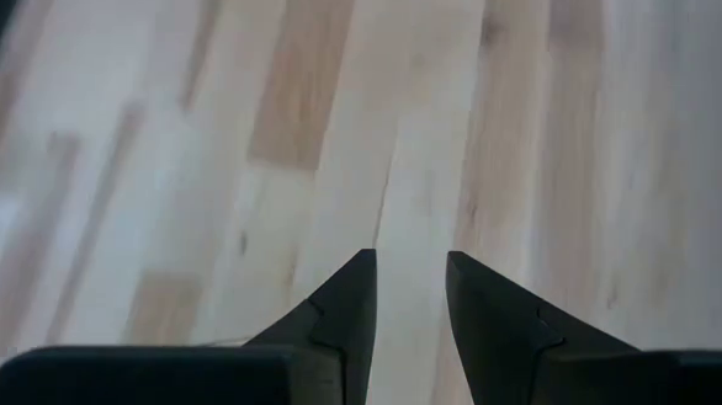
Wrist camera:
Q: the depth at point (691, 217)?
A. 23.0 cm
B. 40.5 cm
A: A
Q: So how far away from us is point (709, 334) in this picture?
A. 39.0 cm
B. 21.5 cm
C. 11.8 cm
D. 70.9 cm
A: B
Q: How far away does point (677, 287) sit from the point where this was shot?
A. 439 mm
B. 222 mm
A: B
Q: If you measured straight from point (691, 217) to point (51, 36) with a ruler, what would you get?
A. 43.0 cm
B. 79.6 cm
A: A
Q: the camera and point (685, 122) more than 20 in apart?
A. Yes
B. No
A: B
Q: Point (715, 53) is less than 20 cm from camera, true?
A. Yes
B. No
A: B
